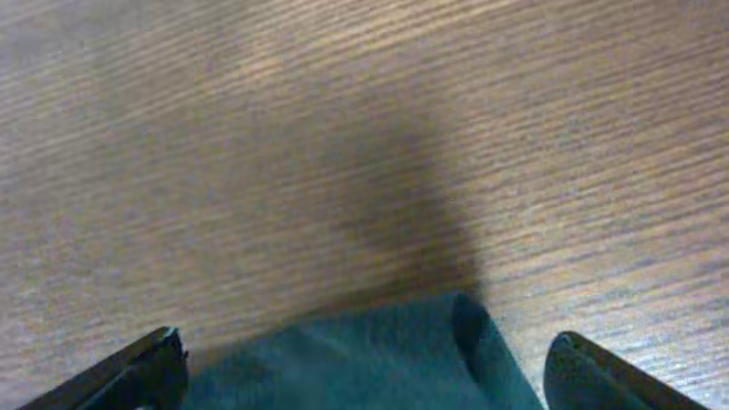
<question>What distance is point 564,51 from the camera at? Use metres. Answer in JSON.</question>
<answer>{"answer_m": 0.13}</answer>
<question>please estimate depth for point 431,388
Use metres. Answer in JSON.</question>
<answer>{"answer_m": 0.13}</answer>
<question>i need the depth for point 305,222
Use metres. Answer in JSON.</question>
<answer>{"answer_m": 0.14}</answer>
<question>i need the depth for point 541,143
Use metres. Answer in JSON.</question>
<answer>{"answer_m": 0.13}</answer>
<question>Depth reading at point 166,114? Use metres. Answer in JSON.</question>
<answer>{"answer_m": 0.15}</answer>
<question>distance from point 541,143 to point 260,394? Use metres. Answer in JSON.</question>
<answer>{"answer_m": 0.11}</answer>
